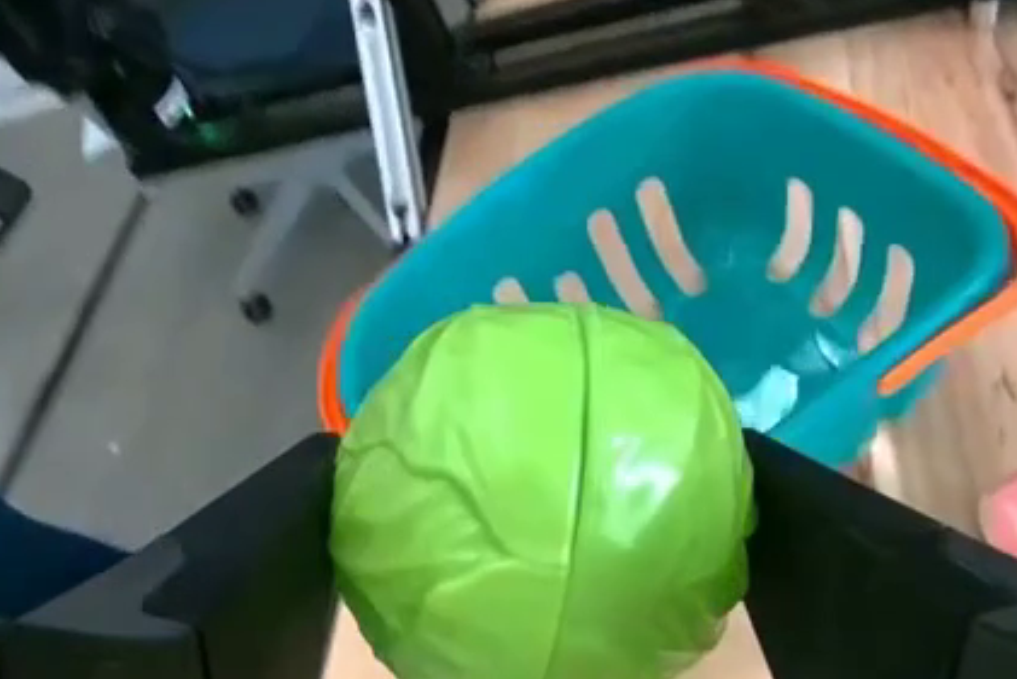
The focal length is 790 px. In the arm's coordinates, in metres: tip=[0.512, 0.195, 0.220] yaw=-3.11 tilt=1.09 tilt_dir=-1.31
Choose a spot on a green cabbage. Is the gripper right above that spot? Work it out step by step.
Green cabbage: pixel (542, 498)
Going straight down, the gripper lands at: (540, 465)
Offset right in the picture ≈ 0.006 m
Offset up in the picture ≈ -0.016 m
Picture right, in the arm's axes = (cos(yaw), sin(yaw)) = (cos(-3.11), sin(-3.11)) = (-1.000, -0.032)
Picture up, in the arm's axes = (-sin(yaw), cos(yaw)) = (0.032, -1.000)
Move = offset right × picture right + offset up × picture up = 0.006 × (-1.000, -0.032) + (-0.016) × (0.032, -1.000) = (-0.007, 0.016) m
Goal = tip + move = (0.512, 0.195) + (-0.007, 0.016) = (0.505, 0.211) m
Distance to move = √((-0.007)² + 0.016²) = 0.017 m
Lined up (within 0.02 m)? 0.017 < 0.02, so yes
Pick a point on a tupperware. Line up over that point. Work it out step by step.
Tupperware: pixel (936, 184)
Going straight down, the gripper lands at: (540, 465)
Offset right in the picture ≈ 0.107 m
Offset up in the picture ≈ 0.150 m
Picture right, in the arm's axes = (cos(yaw), sin(yaw)) = (cos(-3.11), sin(-3.11)) = (-1.000, -0.032)
Picture up, in the arm's axes = (-sin(yaw), cos(yaw)) = (0.032, -1.000)
Move = offset right × picture right + offset up × picture up = 0.107 × (-1.000, -0.032) + 0.150 × (0.032, -1.000) = (-0.102, -0.153) m
Goal = tip + move = (0.512, 0.195) + (-0.102, -0.153) = (0.410, 0.042) m
Distance to move = √((-0.102)² + (-0.153)²) = 0.184 m
Already lined up (within 0.02 m)? 0.184 ≥ 0.02, so no
